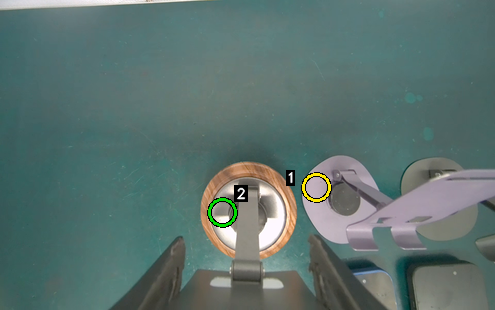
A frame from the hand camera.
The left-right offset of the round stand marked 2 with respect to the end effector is 2.0 cm to the left.
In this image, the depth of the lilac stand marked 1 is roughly 19.2 cm.
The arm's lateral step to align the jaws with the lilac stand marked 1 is 8.1 cm to the right.
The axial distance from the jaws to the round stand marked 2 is 6.2 cm.
